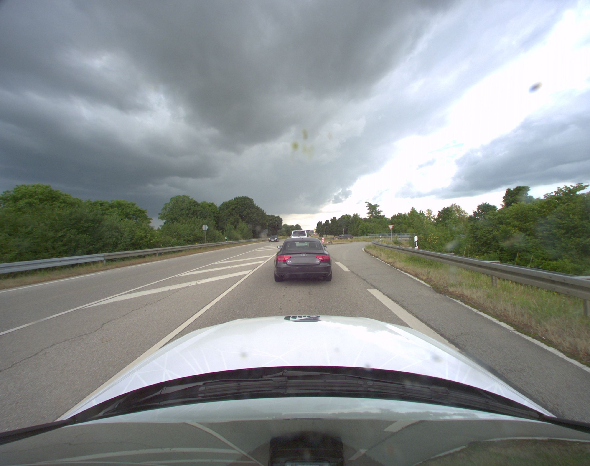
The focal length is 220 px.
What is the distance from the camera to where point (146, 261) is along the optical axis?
1287cm

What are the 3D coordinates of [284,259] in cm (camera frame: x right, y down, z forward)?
(-42, 78, 620)

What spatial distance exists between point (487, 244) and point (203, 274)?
1969 centimetres

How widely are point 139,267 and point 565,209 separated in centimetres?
2348

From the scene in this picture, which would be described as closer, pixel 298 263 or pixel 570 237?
pixel 298 263

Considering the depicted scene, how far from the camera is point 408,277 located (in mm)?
7160

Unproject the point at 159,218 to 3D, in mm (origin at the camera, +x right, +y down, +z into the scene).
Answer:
(-38279, -3562, 60461)

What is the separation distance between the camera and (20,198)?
27.0 meters

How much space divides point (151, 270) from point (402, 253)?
13433mm

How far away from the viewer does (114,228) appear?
14263 mm

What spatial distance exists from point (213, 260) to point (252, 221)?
42965mm

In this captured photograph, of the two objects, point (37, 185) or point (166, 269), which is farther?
point (37, 185)

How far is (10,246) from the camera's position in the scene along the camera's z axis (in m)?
8.73

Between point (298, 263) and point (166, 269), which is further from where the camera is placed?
point (166, 269)

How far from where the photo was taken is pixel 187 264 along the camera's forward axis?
38.3ft

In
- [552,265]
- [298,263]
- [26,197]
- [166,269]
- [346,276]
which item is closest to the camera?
[298,263]

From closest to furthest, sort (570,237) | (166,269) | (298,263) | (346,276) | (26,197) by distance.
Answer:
1. (298,263)
2. (346,276)
3. (166,269)
4. (570,237)
5. (26,197)

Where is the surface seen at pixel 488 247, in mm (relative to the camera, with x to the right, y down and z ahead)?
(16076, 1295, 18784)

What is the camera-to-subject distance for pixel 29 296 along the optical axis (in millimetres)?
5754

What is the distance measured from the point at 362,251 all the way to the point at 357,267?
920 cm

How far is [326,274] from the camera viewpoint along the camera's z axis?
242 inches

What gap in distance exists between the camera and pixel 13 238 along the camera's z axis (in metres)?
9.32

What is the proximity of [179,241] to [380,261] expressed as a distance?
57.6 ft
